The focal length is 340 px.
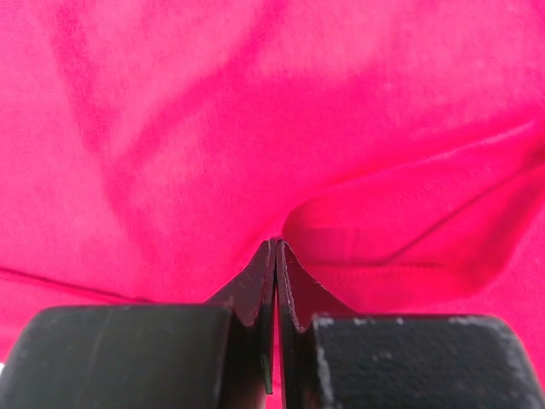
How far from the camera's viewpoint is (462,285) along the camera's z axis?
15.4 centimetres

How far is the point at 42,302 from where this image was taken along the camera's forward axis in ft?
0.683

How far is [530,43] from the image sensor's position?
0.122 meters

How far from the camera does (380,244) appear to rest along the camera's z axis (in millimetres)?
154

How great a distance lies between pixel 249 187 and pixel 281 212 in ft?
0.063

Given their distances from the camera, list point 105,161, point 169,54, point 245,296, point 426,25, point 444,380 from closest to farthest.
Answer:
1. point 444,380
2. point 245,296
3. point 426,25
4. point 169,54
5. point 105,161

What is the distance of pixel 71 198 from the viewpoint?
0.183m

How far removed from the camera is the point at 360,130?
141 mm

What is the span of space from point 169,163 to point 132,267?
0.216ft

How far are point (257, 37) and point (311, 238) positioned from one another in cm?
9.1

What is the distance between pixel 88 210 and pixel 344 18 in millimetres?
160

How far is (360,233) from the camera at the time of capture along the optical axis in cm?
15.4

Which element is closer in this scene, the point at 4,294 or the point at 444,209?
the point at 444,209

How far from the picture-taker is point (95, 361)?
0.099 feet

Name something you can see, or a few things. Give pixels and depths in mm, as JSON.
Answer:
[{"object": "cloth", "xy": [213, 111], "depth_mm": 151}]

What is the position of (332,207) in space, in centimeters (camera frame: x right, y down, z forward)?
(2.4, -0.1, 15.4)

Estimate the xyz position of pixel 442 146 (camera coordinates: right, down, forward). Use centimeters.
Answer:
(6.7, -2.6, 13.7)

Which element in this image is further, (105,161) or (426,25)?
(105,161)
